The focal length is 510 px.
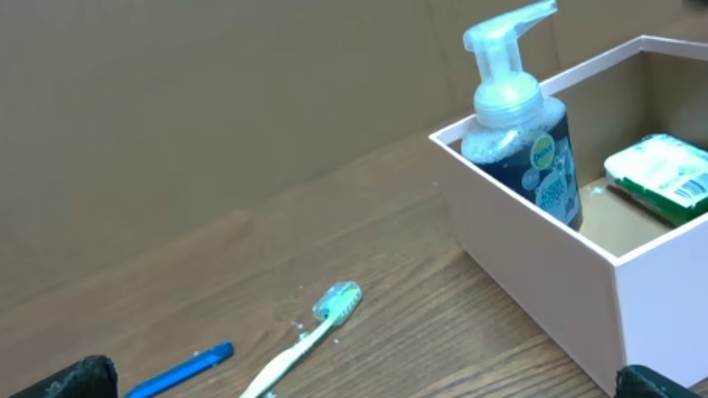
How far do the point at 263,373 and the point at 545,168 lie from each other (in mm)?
240

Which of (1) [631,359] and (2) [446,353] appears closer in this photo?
(1) [631,359]

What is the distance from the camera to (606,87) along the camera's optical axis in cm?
36.9

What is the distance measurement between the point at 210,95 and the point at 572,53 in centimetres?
45.0

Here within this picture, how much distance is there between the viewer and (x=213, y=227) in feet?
2.00

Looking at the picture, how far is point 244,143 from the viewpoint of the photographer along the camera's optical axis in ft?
1.95

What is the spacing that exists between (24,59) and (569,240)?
537mm

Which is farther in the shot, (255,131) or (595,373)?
(255,131)

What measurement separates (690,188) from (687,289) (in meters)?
0.14

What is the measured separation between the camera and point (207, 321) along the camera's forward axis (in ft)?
1.47

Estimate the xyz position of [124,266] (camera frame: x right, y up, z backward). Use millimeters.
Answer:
(-271, -80, -604)

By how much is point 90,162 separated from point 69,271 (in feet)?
0.48

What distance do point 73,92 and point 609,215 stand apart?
52.3 centimetres

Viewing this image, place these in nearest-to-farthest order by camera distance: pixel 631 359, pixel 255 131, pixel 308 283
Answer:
1. pixel 631 359
2. pixel 308 283
3. pixel 255 131

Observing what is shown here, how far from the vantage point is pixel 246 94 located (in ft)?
1.87

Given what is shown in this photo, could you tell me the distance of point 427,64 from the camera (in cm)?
60.1

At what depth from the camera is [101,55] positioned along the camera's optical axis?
1.716 feet

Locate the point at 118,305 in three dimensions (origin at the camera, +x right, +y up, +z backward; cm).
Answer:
(-24.5, -11.1, -53.1)

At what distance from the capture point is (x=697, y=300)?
0.21m

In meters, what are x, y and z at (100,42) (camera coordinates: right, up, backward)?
(-0.257, 0.158, -0.518)

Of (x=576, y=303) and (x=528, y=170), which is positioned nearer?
(x=576, y=303)

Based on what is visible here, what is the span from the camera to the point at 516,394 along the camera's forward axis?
0.27 metres

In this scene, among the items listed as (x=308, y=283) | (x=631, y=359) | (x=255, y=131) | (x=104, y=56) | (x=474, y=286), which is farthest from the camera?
(x=255, y=131)
